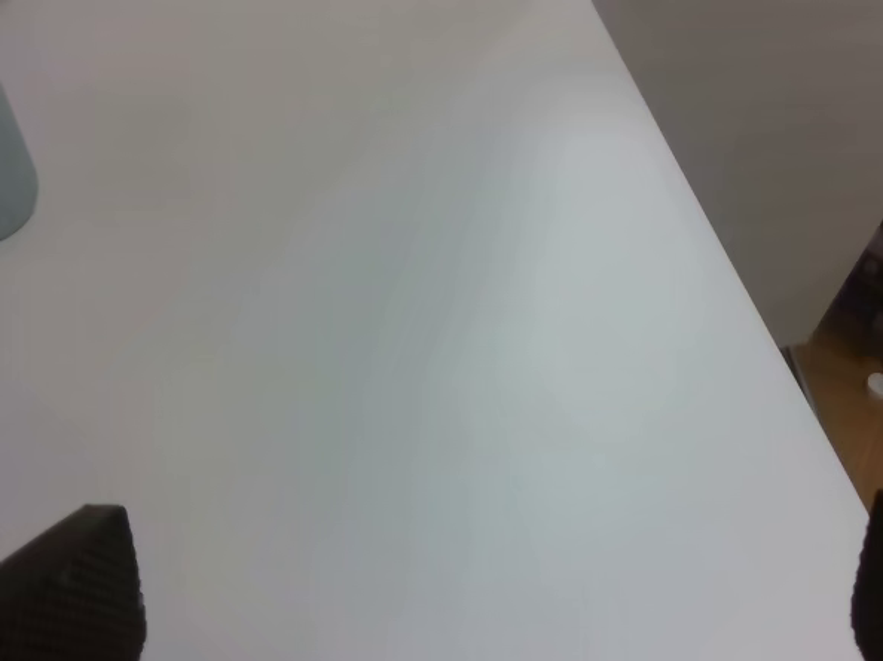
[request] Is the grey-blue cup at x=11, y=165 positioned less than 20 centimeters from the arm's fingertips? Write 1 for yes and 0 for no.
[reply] 0
